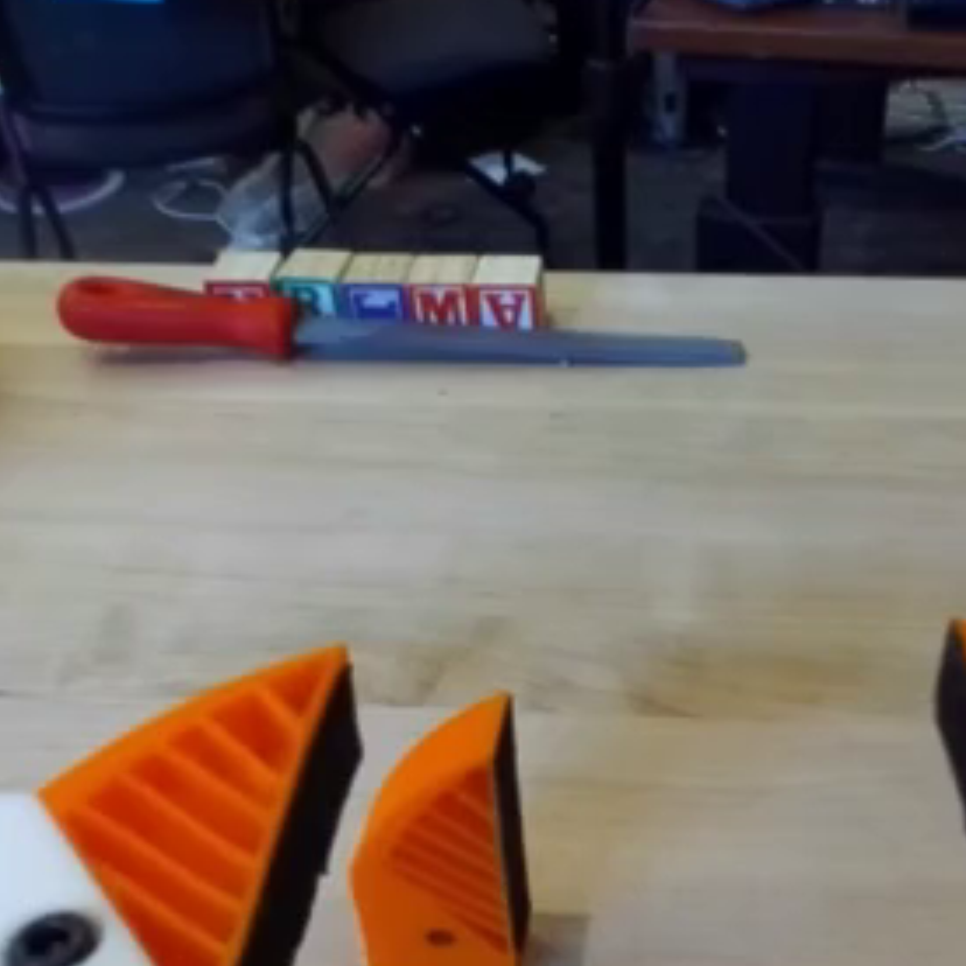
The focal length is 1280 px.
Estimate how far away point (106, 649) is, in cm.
43.2
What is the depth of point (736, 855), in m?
0.361
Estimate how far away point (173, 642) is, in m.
0.435
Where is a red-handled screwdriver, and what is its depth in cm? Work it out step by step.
Position in the image: (120, 309)
Opposite edges: (57, 305), (705, 367)
Size in pixels = sqrt((705 - 57)^2 + (367 - 305)^2) = 651 px
Physical size: about 29.0 cm
Distance from the camera = focal length * physical size / size in pixels = 1280 * 29.0 / 651 = 57.0 cm
